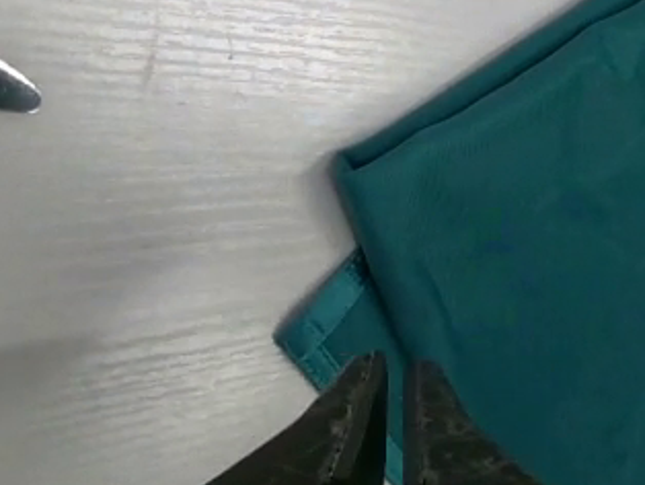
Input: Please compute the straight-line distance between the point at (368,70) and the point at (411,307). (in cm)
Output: approximately 6.2 centimetres
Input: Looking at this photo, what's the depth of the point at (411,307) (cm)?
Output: approximately 21.4 centimetres
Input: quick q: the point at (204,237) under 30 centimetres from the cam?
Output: yes
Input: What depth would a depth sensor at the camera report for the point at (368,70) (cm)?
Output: approximately 20.5 centimetres
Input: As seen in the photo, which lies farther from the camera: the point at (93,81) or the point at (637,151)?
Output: the point at (637,151)
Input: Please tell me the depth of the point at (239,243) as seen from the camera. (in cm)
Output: approximately 19.4 centimetres
